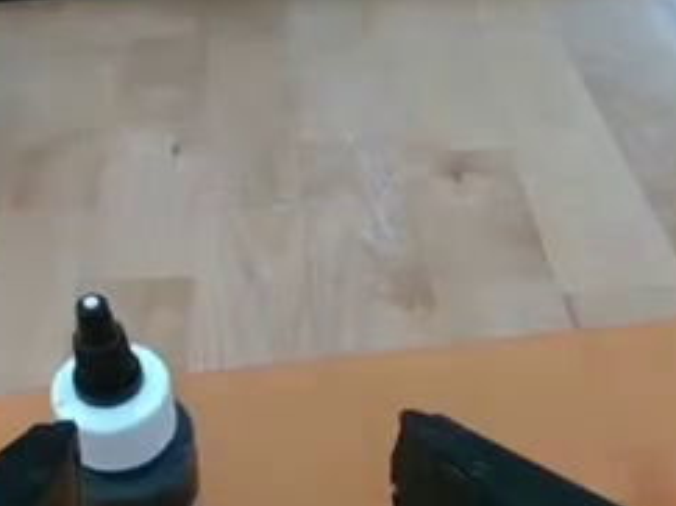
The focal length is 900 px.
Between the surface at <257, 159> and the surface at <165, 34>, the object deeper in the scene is the surface at <165, 34>.
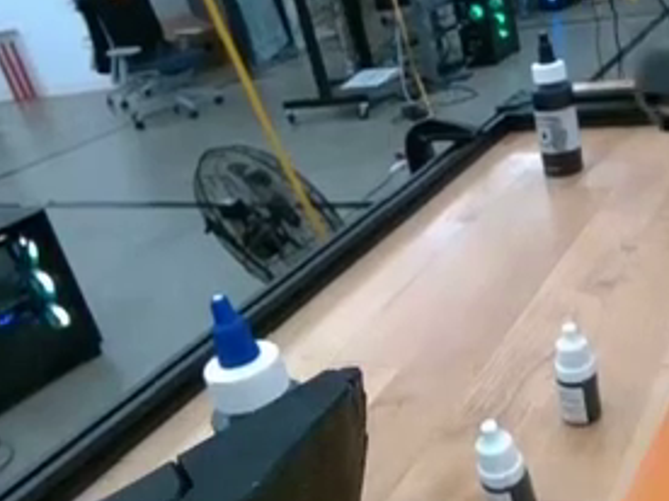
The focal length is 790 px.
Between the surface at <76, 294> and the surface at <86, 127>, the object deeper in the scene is the surface at <86, 127>.
